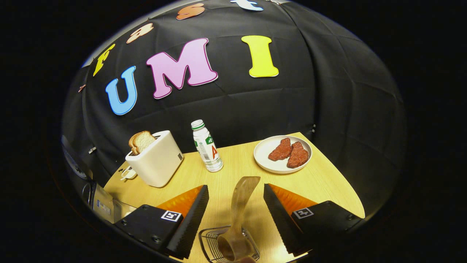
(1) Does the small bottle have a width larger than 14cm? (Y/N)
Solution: N
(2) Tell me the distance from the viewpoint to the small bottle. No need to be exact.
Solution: Roughly 35cm
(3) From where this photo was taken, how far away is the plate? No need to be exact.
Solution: Roughly 38cm
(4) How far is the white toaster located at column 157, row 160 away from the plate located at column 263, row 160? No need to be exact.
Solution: Roughly 37cm
